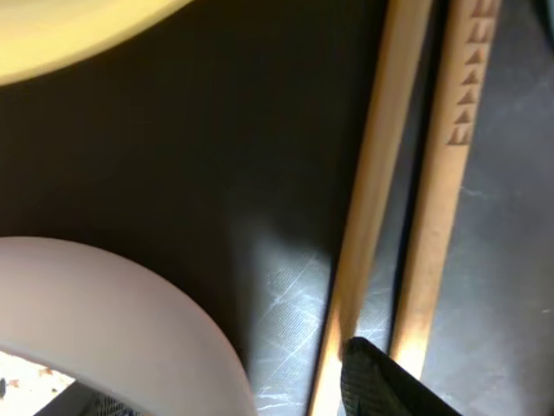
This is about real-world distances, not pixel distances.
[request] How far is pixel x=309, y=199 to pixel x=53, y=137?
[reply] 5.7 cm.
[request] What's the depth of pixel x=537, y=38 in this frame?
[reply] 8.4 cm.
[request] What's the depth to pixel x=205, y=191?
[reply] 9.3 cm.
